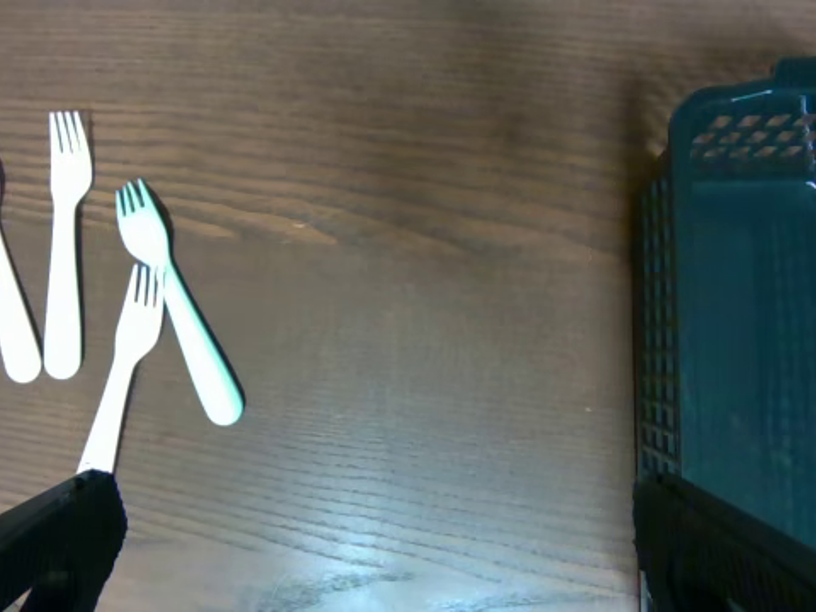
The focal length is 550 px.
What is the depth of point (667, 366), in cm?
24.9
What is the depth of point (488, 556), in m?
0.303
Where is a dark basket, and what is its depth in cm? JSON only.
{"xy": [772, 230], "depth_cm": 30.0}
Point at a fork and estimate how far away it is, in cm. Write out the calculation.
Position in the image: (70, 155)
Edge pixels: (65, 378), (71, 113)
Size in pixels = sqrt((71 - 65)**2 + (378 - 113)**2) = 265 px
Physical size ~ 16.8 cm
Depth = focal length * physical size / size in pixels = 550 * 16.8 / 265 = 34.9 cm
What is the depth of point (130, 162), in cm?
34.4
